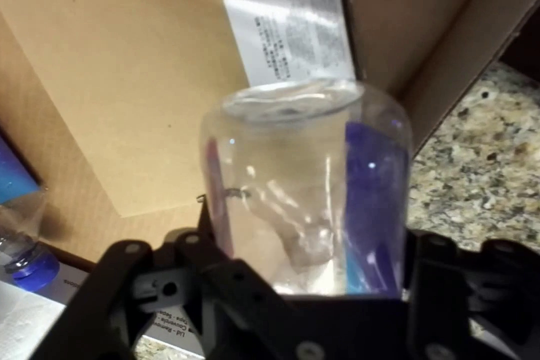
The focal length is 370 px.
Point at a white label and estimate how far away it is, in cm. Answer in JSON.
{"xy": [295, 39], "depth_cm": 17.5}
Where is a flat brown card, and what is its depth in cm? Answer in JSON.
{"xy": [140, 100], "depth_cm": 20.0}
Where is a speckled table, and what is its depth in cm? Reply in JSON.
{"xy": [474, 175], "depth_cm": 23.0}
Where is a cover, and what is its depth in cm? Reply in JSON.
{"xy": [15, 90], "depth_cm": 23.8}
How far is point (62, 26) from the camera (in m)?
0.186
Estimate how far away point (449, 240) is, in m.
0.123
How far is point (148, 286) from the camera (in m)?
0.111
